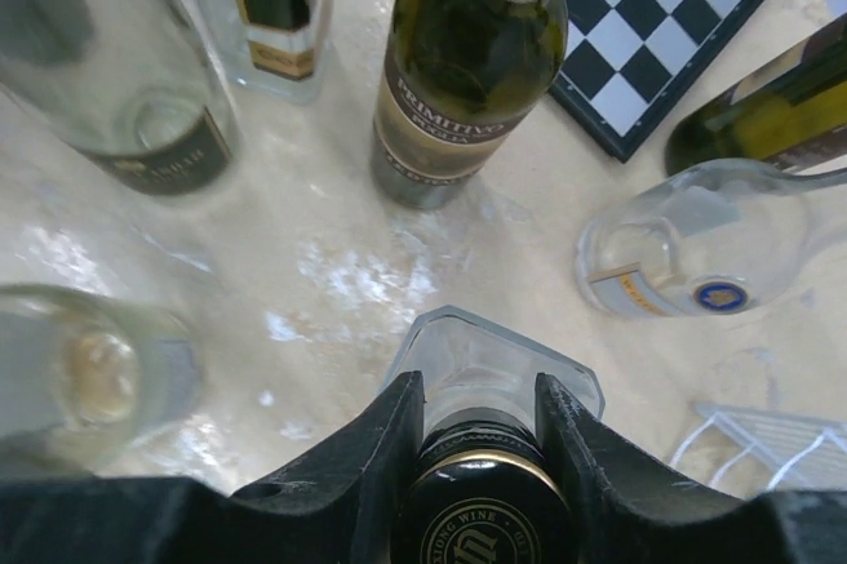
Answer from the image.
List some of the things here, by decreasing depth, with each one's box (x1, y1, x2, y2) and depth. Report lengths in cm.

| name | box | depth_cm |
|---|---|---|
| black and white checkered board | [551, 0, 763, 163] | 43.1 |
| green wine bottle | [372, 0, 568, 209] | 21.8 |

